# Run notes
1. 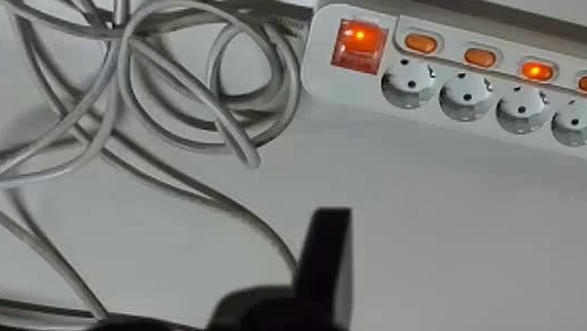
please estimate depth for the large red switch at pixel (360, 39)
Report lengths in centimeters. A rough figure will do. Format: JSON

{"answer_cm": 54}

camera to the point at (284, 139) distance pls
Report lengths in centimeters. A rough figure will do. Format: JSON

{"answer_cm": 64}

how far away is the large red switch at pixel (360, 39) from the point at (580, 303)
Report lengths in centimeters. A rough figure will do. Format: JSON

{"answer_cm": 35}

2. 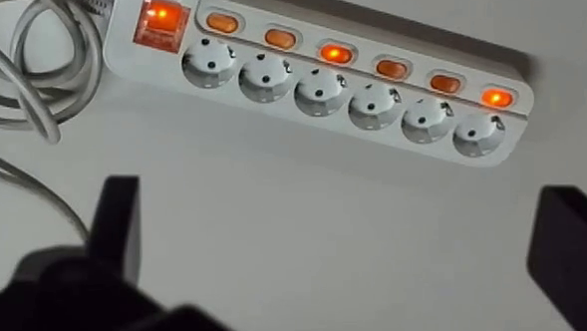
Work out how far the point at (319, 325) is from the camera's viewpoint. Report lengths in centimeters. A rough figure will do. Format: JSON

{"answer_cm": 72}

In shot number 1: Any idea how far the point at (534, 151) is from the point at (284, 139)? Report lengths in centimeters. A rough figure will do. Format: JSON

{"answer_cm": 20}

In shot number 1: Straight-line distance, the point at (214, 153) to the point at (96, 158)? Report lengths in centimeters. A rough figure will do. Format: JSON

{"answer_cm": 10}

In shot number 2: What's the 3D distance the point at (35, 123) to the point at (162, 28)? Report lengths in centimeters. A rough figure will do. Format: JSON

{"answer_cm": 12}

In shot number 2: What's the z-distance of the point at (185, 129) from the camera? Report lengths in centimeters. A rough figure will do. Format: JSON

{"answer_cm": 58}

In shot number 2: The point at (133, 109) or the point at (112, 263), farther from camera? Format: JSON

{"answer": "point at (133, 109)"}

